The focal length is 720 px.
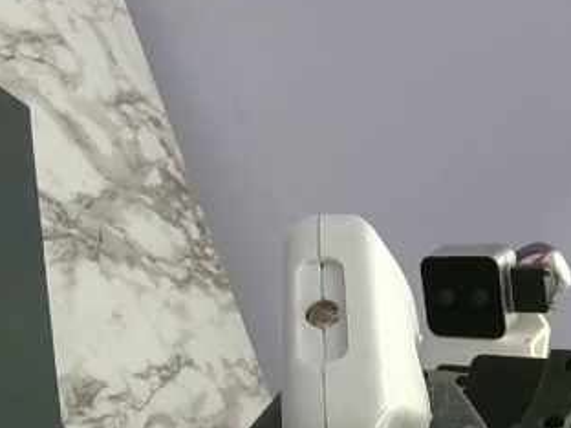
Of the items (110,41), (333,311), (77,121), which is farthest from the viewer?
(110,41)

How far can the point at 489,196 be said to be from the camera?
2.549 ft

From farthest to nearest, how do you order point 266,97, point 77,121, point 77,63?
point 266,97
point 77,63
point 77,121

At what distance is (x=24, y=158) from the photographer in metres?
0.489

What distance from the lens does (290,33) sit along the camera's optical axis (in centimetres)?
86.3

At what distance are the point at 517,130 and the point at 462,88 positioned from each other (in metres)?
0.077

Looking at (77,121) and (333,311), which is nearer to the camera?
(333,311)

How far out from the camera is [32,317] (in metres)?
0.427

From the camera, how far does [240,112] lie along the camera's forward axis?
87.4cm

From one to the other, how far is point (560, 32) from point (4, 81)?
54.2 cm

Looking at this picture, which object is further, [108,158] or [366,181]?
[366,181]

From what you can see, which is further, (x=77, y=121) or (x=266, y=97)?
(x=266, y=97)

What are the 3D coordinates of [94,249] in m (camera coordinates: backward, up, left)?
(-0.607, -0.031, 0.150)

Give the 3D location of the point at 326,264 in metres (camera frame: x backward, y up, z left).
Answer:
(-0.114, -0.008, -0.007)

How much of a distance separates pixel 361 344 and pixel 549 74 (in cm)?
73.8

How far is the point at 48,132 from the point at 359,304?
55.5 cm

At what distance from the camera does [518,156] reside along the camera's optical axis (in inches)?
30.33

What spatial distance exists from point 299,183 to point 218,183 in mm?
97

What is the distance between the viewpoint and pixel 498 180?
775 millimetres

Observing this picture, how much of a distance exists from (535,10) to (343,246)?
2.454 feet

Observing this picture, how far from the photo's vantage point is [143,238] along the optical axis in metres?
0.689

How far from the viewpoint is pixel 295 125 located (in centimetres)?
85.3

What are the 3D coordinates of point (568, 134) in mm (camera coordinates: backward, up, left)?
(-755, 88, -306)
